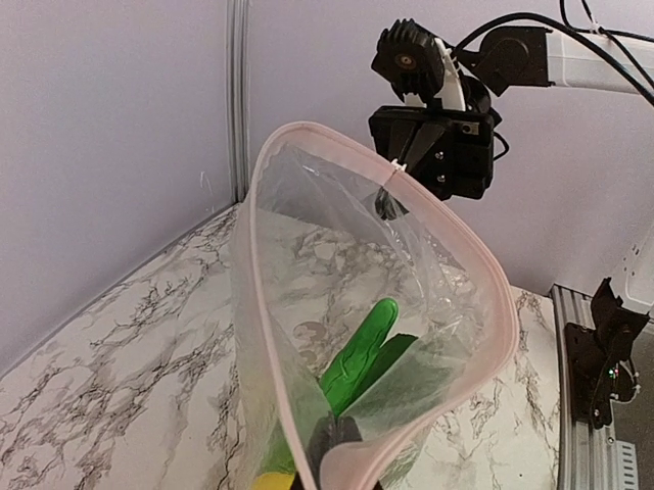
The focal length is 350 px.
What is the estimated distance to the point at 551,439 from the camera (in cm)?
32.8

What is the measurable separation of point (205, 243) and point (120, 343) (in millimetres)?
267

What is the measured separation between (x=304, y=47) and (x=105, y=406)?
2.185ft

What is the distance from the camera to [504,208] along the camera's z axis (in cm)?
57.1

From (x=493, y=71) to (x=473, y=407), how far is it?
1.236ft

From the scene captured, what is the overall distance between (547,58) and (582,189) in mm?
357

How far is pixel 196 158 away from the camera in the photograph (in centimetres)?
64.7

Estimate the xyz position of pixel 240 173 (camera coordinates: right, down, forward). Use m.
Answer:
(-0.215, -0.183, 0.768)

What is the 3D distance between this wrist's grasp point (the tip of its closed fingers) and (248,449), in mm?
291

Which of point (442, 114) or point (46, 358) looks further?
point (46, 358)

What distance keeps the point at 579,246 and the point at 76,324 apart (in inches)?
34.59

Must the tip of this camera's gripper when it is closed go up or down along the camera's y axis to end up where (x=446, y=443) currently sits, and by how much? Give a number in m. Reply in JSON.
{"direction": "down", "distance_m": 0.164}

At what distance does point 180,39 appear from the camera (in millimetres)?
495

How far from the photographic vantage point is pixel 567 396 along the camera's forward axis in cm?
37.9

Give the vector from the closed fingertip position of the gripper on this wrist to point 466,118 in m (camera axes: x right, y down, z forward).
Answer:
(0.101, -0.155, 0.145)

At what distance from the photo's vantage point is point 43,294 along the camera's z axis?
0.397 meters

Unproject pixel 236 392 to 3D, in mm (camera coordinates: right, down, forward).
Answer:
(-116, 169, 379)

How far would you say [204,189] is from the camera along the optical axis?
2.287 feet

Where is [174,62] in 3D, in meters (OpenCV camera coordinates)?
(-0.282, -0.336, 0.505)

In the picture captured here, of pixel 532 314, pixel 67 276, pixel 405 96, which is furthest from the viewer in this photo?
pixel 532 314

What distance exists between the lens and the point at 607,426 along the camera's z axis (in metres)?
0.329

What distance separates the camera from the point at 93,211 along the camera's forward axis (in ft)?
1.507

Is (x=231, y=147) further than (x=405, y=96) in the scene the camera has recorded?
Yes

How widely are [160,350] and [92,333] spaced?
0.411ft

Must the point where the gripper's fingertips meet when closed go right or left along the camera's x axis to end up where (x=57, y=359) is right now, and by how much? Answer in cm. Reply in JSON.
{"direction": "left", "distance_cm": 39.5}

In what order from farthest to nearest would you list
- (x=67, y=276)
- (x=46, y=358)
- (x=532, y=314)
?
(x=532, y=314) > (x=67, y=276) > (x=46, y=358)

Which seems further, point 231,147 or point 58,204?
point 231,147
